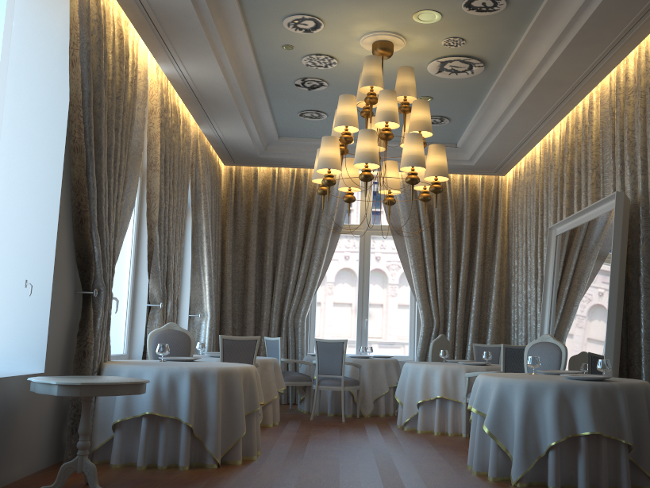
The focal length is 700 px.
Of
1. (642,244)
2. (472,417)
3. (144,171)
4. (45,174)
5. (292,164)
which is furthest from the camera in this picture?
(292,164)

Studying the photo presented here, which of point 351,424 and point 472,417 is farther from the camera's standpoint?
point 351,424

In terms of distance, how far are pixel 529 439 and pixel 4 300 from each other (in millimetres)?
4341

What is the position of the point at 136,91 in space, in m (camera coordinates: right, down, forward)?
(-1.96, -1.59, 7.44)

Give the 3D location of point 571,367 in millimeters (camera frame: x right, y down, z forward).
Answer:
(2735, 1372, 7686)

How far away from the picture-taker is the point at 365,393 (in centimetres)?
1023

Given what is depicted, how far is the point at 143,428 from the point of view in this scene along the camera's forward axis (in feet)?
19.3

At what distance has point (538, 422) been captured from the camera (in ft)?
18.2

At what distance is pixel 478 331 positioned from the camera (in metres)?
11.9

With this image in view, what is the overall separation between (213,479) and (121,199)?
2983 mm

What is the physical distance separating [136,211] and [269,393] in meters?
2.78

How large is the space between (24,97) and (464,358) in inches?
333

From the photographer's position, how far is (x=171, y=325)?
25.7 feet

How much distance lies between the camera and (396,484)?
545 centimetres

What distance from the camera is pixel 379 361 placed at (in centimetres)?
1046

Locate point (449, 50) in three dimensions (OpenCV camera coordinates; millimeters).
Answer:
(1384, -2150, 7753)

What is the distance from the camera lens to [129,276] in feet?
28.0

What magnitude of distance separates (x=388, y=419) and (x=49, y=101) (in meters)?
6.30

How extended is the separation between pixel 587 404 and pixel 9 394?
4291 mm

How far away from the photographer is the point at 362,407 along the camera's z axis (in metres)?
10.2

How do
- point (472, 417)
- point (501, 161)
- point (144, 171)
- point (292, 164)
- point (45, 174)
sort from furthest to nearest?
point (292, 164) → point (501, 161) → point (144, 171) → point (472, 417) → point (45, 174)

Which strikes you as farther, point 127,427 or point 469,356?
point 469,356

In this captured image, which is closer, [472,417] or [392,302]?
[472,417]
